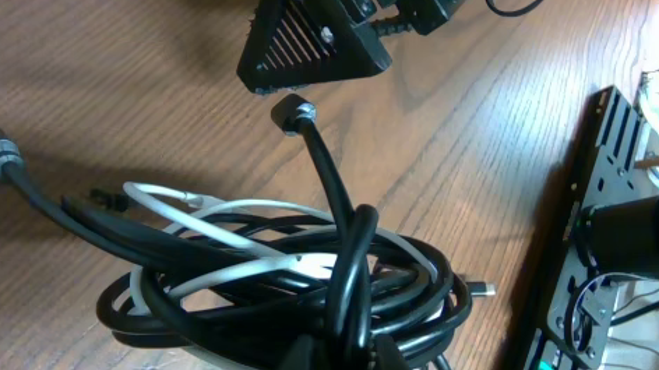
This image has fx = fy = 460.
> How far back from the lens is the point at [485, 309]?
334 millimeters
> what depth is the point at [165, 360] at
221 millimeters
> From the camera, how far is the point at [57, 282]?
209 millimeters
